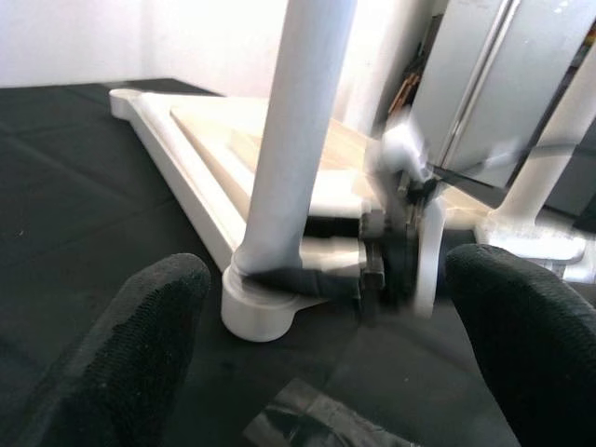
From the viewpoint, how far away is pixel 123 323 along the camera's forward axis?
0.219 ft

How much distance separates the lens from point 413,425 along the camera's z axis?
241 millimetres

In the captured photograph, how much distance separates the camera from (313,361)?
267 millimetres

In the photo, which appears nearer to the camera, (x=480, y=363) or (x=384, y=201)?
(x=480, y=363)

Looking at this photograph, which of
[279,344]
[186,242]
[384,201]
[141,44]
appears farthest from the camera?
[141,44]

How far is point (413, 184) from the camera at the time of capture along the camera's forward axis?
212mm

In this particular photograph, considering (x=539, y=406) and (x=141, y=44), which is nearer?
(x=539, y=406)

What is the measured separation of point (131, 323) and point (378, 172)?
0.590 feet

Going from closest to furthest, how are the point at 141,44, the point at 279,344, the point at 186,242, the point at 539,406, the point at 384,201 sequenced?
the point at 539,406 → the point at 384,201 → the point at 279,344 → the point at 186,242 → the point at 141,44

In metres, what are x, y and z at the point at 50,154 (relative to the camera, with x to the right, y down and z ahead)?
(-0.291, -0.082, 0.439)

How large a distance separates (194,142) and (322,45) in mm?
328

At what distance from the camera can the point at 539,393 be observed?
0.067m

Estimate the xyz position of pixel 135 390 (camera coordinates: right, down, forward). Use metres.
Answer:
(-0.028, 0.028, 0.063)

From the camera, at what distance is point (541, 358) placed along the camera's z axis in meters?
0.067

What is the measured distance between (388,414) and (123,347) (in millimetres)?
225

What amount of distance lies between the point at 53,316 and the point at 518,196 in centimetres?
47.0

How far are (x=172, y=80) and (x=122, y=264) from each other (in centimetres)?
65.9

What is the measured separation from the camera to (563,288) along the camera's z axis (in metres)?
0.070

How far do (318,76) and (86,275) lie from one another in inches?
9.00

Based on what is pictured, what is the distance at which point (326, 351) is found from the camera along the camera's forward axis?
0.278 meters

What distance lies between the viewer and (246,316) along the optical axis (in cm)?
25.7

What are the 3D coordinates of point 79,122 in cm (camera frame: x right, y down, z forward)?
(-31.6, -14.6, 53.8)

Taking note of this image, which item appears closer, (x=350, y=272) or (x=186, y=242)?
(x=350, y=272)
